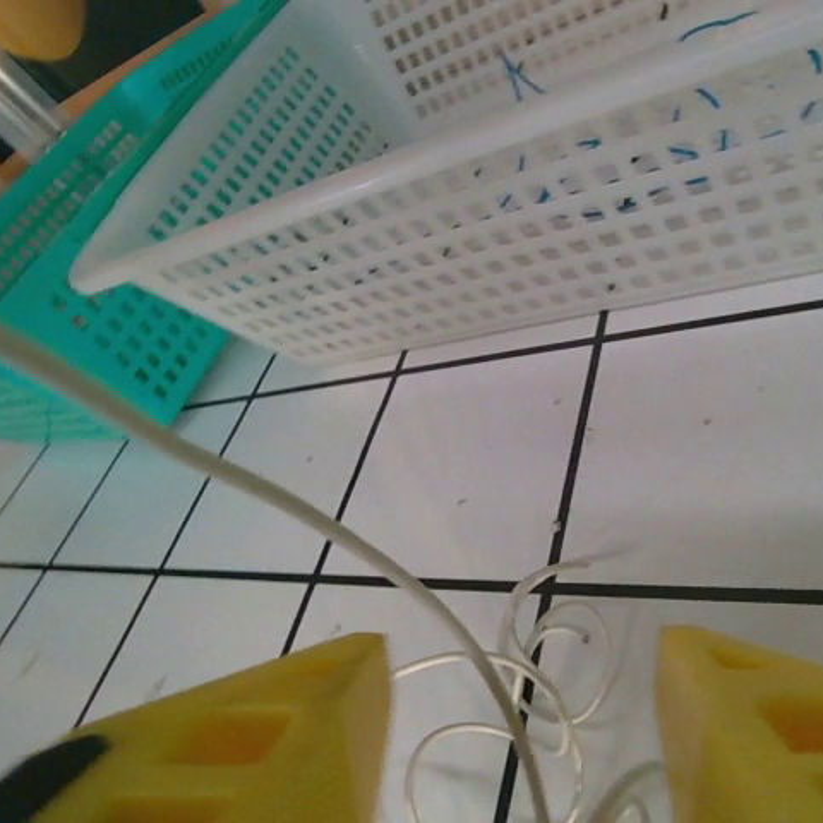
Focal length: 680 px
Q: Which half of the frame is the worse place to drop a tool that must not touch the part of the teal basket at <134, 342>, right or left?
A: left
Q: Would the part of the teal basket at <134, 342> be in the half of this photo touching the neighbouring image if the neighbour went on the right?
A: no
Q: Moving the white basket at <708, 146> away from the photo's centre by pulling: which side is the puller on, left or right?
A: right
